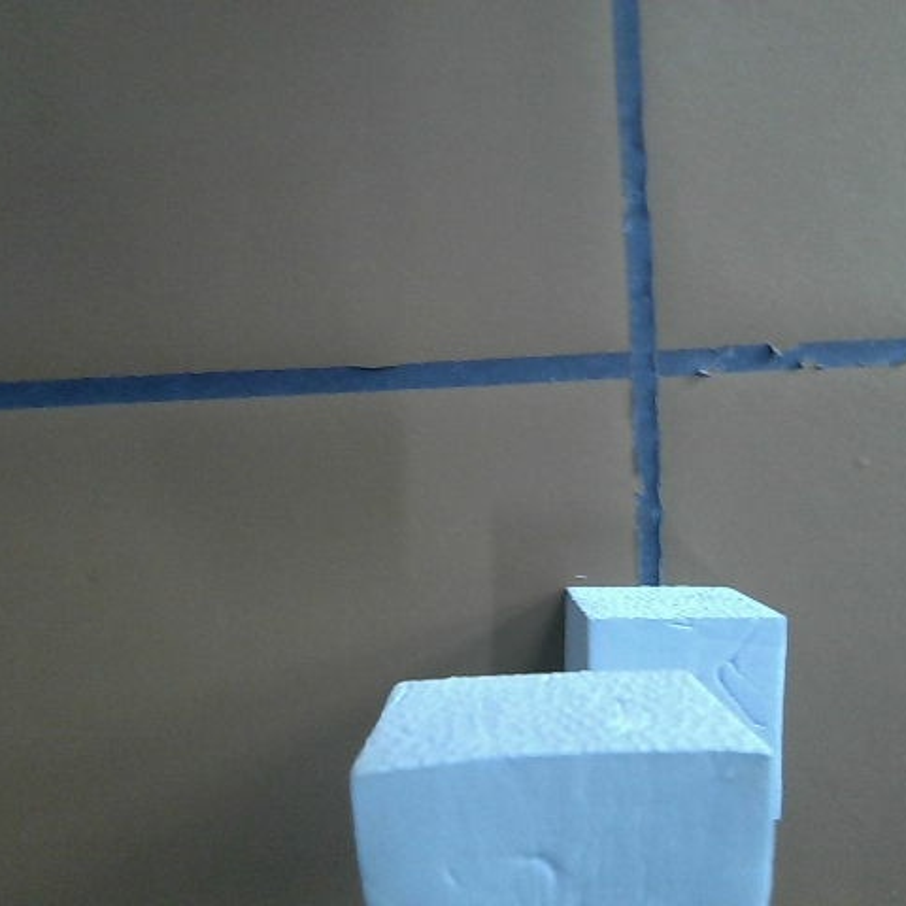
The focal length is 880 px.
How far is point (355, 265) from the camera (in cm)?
31.2
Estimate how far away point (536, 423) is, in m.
0.316
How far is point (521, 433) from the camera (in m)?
0.316
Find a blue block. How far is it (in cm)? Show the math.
Position in the image: (548, 788)
Edge pixels: (352, 788), (769, 788)
Span in the image = 769 - 352 = 417 px
Real span ≈ 6.6 cm
Depth = focal length · real span / span in the image = 880 · 6.6 / 417 = 13.9 cm
